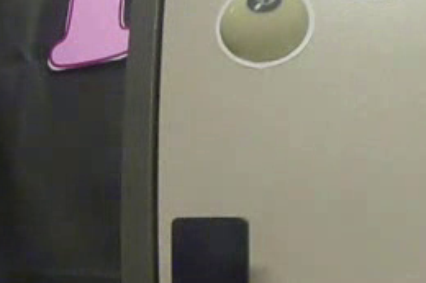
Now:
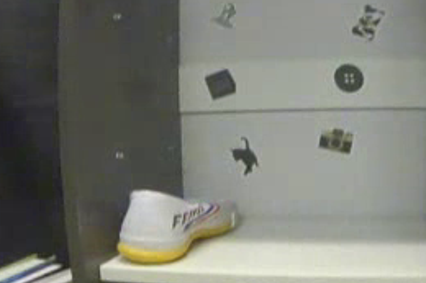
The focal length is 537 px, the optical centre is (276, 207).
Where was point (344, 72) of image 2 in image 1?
hidden
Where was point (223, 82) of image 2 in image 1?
hidden
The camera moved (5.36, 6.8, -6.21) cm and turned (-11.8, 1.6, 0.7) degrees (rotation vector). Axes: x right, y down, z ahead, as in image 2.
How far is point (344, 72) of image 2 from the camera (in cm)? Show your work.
In image 1: hidden, so can't triangulate
Depth by eye ≈ 66.6 cm
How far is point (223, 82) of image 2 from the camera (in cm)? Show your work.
In image 1: hidden, so can't triangulate
Depth by eye ≈ 69.0 cm
